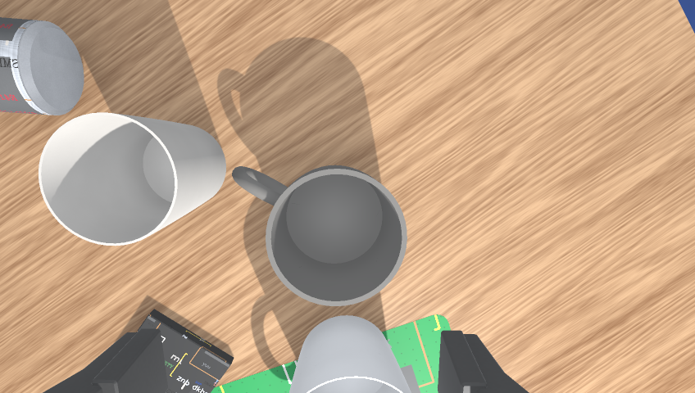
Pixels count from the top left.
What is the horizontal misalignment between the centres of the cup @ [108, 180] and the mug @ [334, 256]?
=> 13.7 cm
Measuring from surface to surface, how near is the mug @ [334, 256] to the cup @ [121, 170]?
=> 1.5 cm
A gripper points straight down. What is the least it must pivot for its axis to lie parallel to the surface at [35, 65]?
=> 0°
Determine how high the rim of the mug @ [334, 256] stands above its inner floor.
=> 7.5 cm
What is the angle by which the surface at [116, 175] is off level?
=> 89°
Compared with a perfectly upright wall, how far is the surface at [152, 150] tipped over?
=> 90°
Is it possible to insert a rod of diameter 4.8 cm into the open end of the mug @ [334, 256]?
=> yep
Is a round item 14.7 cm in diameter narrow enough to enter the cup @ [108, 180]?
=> nope
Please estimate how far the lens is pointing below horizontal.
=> 81°
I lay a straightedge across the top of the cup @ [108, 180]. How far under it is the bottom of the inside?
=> 11.6 cm
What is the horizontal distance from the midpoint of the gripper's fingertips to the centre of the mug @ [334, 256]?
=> 1.6 cm
